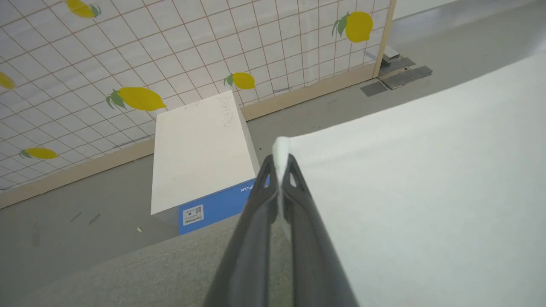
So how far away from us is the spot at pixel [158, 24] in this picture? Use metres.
0.418 metres
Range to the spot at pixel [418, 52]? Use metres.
0.764 metres
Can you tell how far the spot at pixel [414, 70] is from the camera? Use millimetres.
712 millimetres
